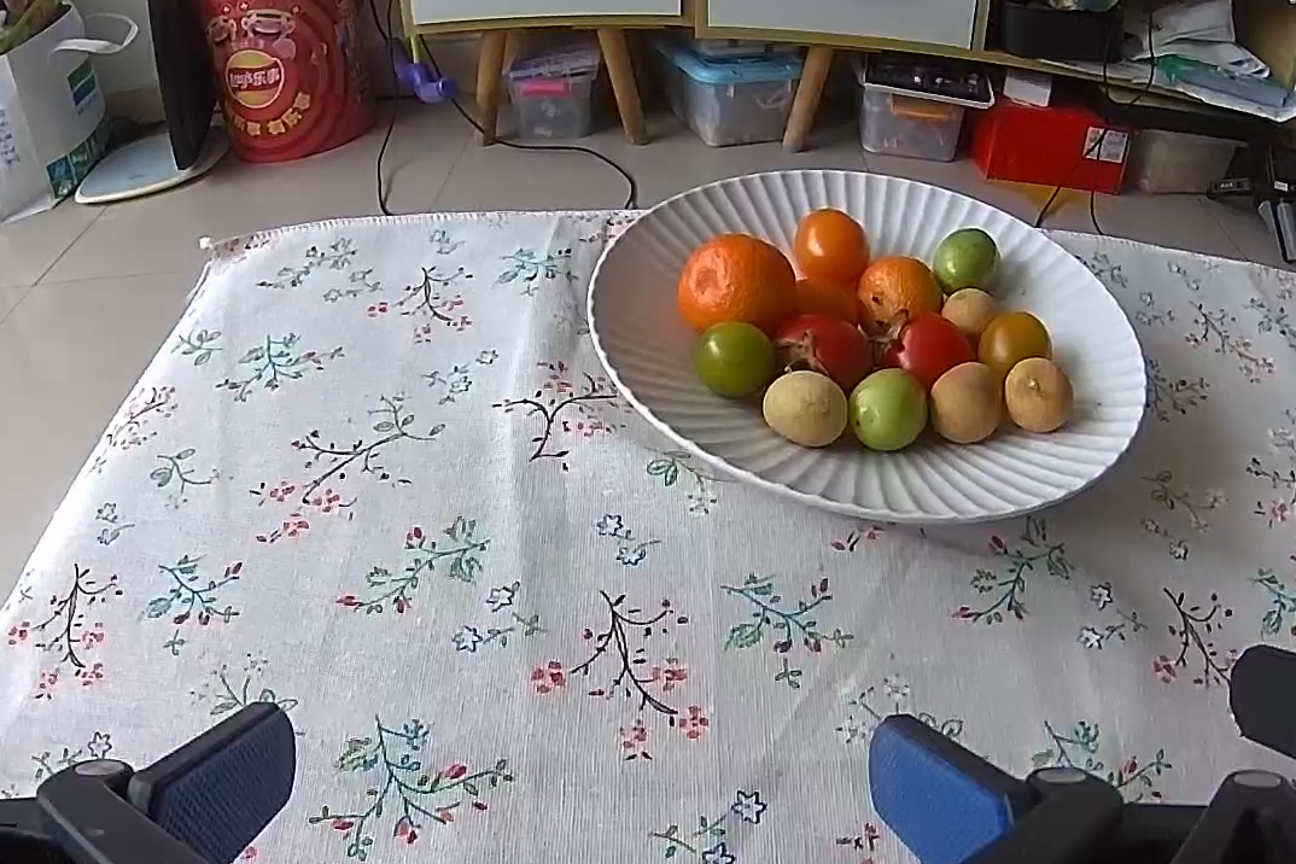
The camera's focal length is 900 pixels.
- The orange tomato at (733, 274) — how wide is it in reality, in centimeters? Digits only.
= 4.0
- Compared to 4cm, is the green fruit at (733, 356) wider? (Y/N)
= N
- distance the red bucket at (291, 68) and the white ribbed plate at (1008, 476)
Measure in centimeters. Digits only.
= 120.8
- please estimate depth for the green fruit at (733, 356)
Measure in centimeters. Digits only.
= 28.8
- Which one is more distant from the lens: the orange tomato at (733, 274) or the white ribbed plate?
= orange tomato
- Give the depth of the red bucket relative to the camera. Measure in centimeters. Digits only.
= 113.6
